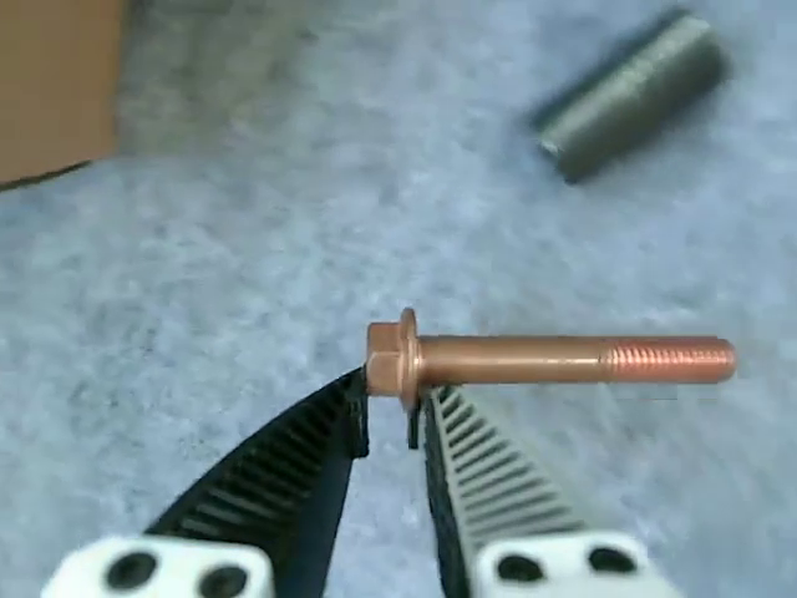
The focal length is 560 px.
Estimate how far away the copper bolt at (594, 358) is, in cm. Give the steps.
Actual span ~ 7.2 cm
Edge pixels: (367, 358), (735, 358)
Span in pixels = 735 - 367 = 368 px
Depth = focal length * actual span / span in pixels = 560 * 7.2 / 368 = 11.0 cm
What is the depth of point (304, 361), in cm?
14.3
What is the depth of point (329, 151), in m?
0.122
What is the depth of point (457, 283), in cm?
13.0
